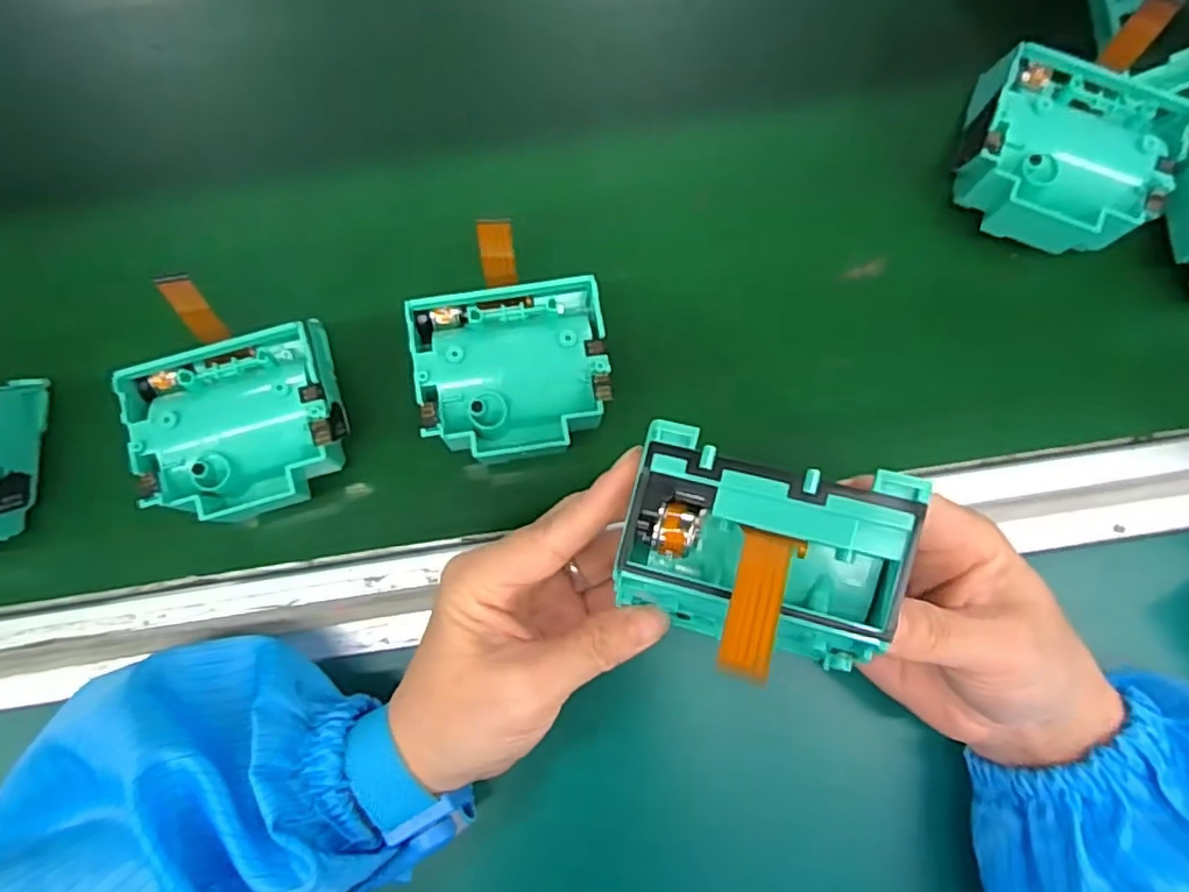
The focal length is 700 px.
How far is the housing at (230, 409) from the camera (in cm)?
27.1
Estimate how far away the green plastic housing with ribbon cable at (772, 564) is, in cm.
18.6
